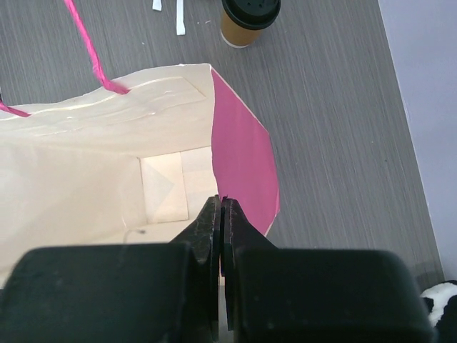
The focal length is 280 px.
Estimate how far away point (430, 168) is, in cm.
55.0
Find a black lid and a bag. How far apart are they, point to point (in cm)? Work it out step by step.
Black lid: pixel (254, 14), depth ≈ 39.3 cm
Bag: pixel (103, 167), depth ≈ 34.4 cm
Gap in the image plane ≈ 28.9 cm
Depth gap = 39.3 - 34.4 = 4.9 cm
Total distance = √(gap in the image plane² + depth gap²) = √(28.9² + 4.9²) = 29.3 cm
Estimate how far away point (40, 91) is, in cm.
41.9
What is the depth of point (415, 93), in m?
0.545
